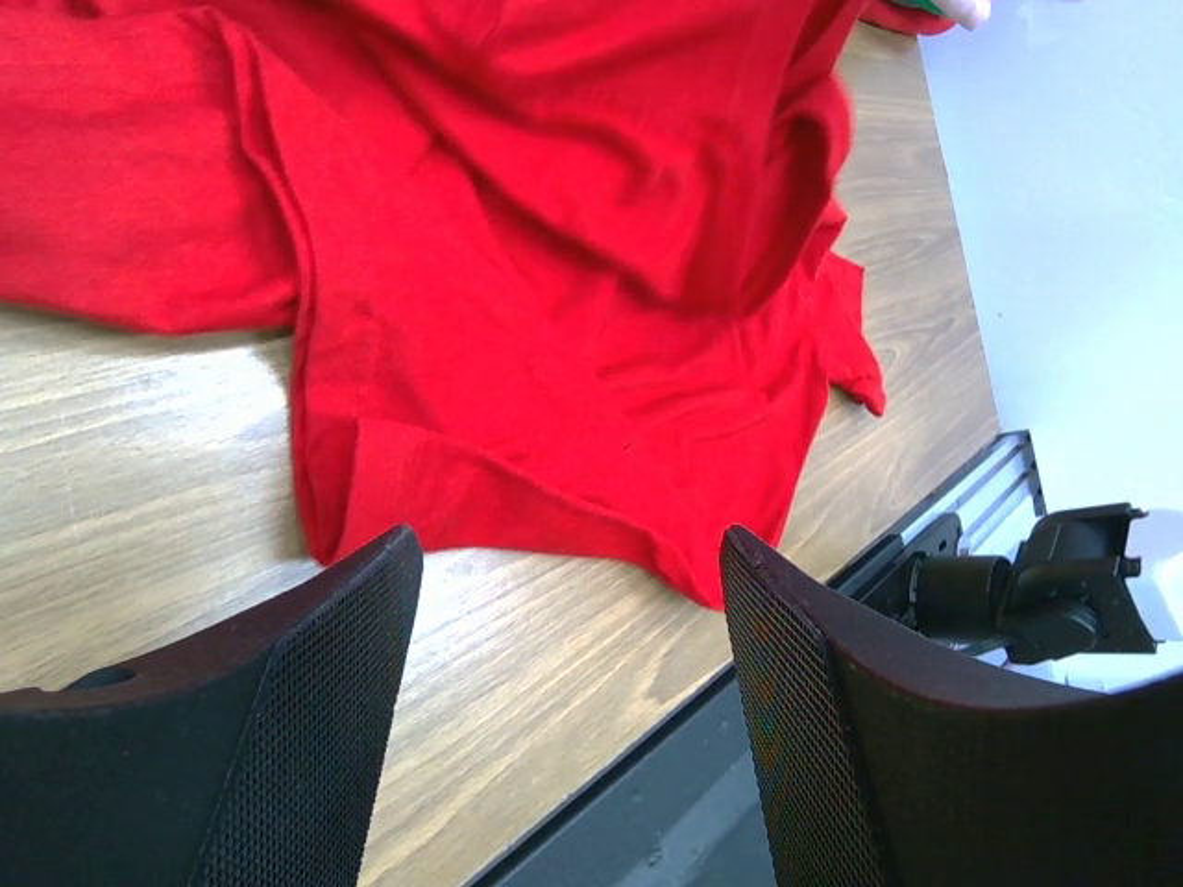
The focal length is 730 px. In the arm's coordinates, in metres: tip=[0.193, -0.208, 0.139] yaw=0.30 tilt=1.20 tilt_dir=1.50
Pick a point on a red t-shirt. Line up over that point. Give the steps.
Red t-shirt: pixel (536, 226)
Going straight down, the gripper lands at: (320, 559)
Gap right in the picture ≈ 0.075 m
Gap up in the picture ≈ 0.137 m
Picture right, in the arm's axes = (cos(yaw), sin(yaw)) = (cos(0.30), sin(0.30)) = (0.955, 0.296)
Picture up, in the arm's axes = (-sin(yaw), cos(yaw)) = (-0.296, 0.955)
Move = gap right × picture right + gap up × picture up = 0.075 × (0.955, 0.296) + 0.137 × (-0.296, 0.955) = (0.031, 0.153) m
Goal = tip + move = (0.193, -0.208) + (0.031, 0.153) = (0.224, -0.055) m
Distance to move = √(0.031² + 0.153²) = 0.156 m
Lined up before the move (within 0.02 m)? 0.156 ≥ 0.02, so no
